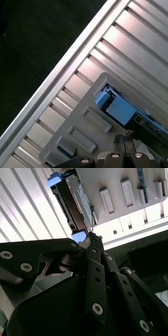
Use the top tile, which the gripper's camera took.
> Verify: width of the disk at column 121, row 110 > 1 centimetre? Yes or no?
Yes.
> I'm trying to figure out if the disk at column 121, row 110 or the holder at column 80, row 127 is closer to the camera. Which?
The disk.
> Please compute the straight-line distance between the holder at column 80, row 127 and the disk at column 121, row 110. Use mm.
~175 millimetres.
